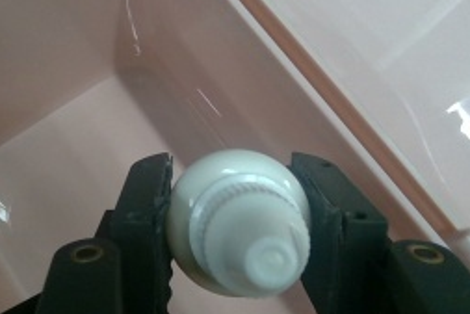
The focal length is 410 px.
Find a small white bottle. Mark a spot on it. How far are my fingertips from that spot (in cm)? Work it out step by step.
Where the fingertips would meet: at (228, 186), depth ≈ 11.2 cm
Small white bottle: at (238, 207), depth ≈ 7.7 cm
Forward = object depth - fingertip depth = 7.7 - 11.2 = -3.5 cm
Right of the fingertips ≈ -0.1 cm
Down from the fingertips ≈ 0.2 cm
Straight-line distance = √(forward² + right² + down²) = √((-3.5)² + (-0.1)² + 0.2²) = 3.5 cm
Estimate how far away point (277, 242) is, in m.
0.073
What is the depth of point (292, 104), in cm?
15.5
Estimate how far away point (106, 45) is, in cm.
23.1
